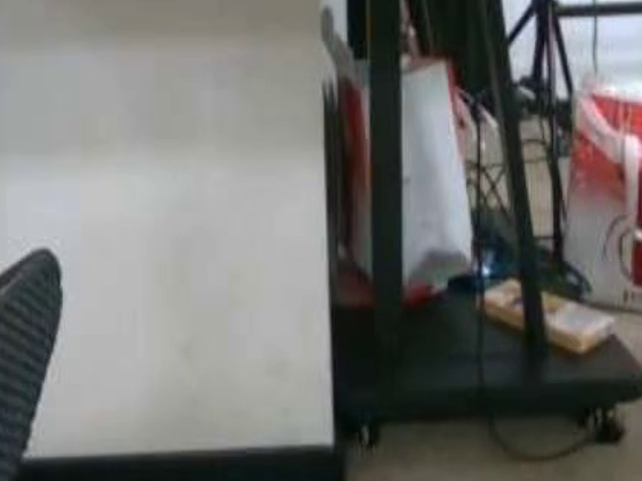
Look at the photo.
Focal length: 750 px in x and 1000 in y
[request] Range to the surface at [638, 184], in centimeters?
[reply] approx. 128.4 centimeters
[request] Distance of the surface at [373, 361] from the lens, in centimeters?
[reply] approx. 104.3 centimeters
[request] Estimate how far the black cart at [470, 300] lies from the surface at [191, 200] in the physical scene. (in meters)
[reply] approx. 0.537 meters
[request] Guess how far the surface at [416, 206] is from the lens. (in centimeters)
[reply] approx. 107.8 centimeters
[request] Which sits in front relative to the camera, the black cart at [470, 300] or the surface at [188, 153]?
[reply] the surface at [188, 153]
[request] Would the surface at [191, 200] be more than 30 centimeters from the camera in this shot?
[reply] yes
